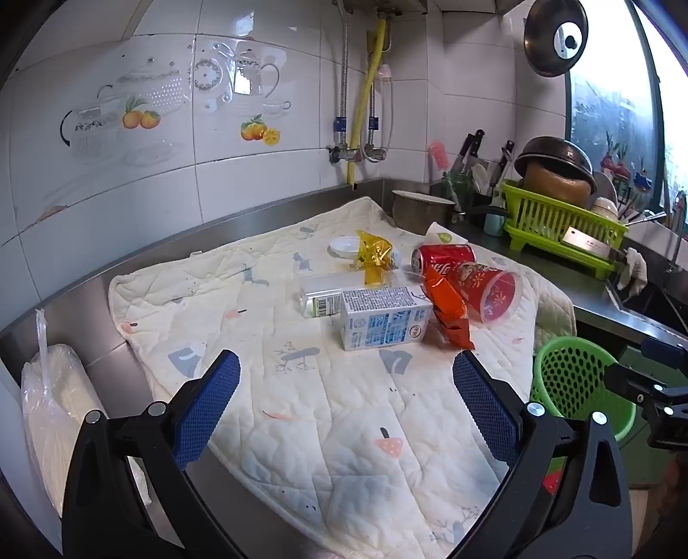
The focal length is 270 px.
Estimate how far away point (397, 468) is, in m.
0.182
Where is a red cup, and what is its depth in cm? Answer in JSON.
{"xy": [500, 297], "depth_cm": 37.9}
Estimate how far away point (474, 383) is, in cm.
8.6
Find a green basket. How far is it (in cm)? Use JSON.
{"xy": [538, 222], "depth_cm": 57.0}
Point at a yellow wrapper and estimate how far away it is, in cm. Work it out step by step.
Pixel: (373, 257)
Edge pixels: (357, 257), (392, 257)
Apparent span = 392 - 357 = 35 px
Physical span ≈ 5.8 cm
Distance from the camera = focal length · physical span / apparent span = 270 · 5.8 / 35 = 44.7 cm
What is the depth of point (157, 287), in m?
0.322
